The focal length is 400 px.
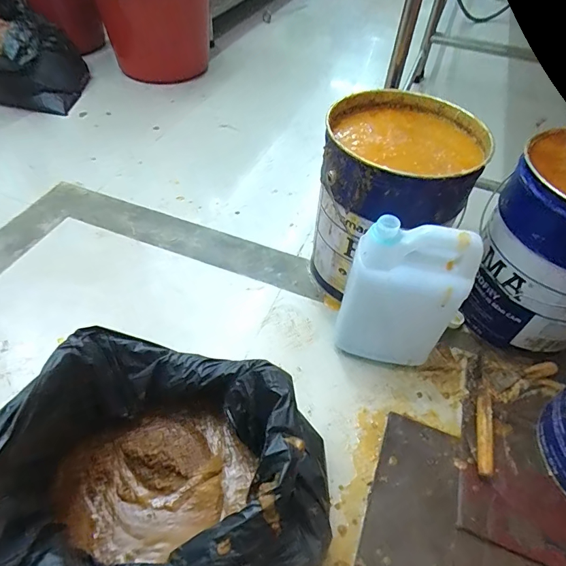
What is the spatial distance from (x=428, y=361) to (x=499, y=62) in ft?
5.86

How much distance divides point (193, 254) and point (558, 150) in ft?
2.59

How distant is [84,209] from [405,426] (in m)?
0.98

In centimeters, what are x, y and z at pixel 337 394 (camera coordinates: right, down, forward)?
(10.6, 21.8, 78.8)

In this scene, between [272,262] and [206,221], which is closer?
[272,262]

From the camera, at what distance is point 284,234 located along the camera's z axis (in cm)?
113.9

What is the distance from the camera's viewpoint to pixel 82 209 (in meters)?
1.11

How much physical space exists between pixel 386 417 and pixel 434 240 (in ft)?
1.13

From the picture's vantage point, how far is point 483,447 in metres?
0.70

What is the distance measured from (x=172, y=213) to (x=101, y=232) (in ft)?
0.64

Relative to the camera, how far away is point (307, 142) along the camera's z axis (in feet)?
4.32

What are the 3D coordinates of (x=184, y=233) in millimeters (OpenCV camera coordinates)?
(-258, -129, 1056)

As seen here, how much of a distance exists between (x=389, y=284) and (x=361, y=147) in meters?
0.26

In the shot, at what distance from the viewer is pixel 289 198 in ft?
3.98

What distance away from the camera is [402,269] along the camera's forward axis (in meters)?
0.65

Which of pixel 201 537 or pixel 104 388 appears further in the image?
pixel 104 388

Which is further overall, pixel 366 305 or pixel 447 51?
pixel 447 51

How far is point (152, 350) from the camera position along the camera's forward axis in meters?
0.60

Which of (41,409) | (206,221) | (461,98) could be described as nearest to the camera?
(41,409)

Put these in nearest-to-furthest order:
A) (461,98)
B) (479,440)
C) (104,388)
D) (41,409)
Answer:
(41,409) < (104,388) < (479,440) < (461,98)

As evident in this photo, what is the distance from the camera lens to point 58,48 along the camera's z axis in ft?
5.26

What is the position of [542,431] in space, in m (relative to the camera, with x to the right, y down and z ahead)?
(0.473, 0.271, 0.734)

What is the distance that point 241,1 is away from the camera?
7.229 ft
